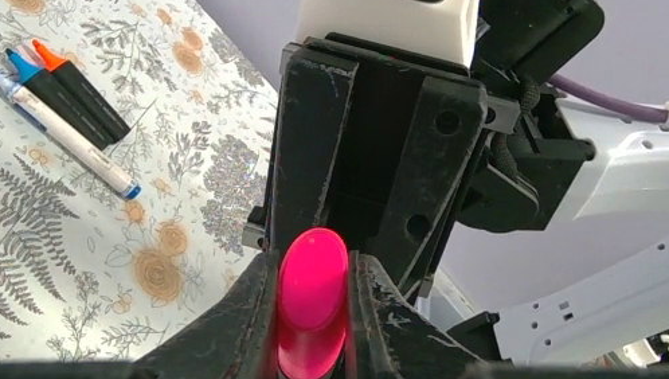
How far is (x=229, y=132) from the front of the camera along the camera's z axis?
61.8cm

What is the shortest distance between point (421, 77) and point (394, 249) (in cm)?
5.4

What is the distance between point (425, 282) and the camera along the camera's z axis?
0.730ft

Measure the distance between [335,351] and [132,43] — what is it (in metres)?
0.51

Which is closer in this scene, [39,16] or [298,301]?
[298,301]

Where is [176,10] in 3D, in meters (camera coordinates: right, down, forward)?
(-0.181, -0.206, 0.660)

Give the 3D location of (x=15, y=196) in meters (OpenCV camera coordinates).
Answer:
(-0.212, 0.005, 0.379)

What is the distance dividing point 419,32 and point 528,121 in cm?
14.2

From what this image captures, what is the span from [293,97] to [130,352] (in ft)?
0.93

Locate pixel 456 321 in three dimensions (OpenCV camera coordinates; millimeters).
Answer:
(173, 189, 823)

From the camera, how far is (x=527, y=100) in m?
0.27

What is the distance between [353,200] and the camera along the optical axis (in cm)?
20.3

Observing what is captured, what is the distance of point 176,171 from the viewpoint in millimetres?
520

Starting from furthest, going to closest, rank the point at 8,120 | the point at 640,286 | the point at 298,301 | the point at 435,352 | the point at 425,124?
1. the point at 640,286
2. the point at 8,120
3. the point at 425,124
4. the point at 298,301
5. the point at 435,352

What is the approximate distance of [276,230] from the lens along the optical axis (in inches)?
7.21

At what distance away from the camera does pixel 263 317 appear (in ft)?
0.33

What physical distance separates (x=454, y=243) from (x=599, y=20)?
0.64m

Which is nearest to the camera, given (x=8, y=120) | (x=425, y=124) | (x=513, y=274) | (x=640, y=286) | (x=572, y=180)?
(x=425, y=124)

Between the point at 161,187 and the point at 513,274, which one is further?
the point at 513,274

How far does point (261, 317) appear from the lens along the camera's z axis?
99 mm

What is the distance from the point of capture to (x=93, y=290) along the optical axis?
1.278 feet

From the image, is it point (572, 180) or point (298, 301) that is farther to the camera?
point (572, 180)

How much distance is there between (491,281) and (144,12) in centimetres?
61.0
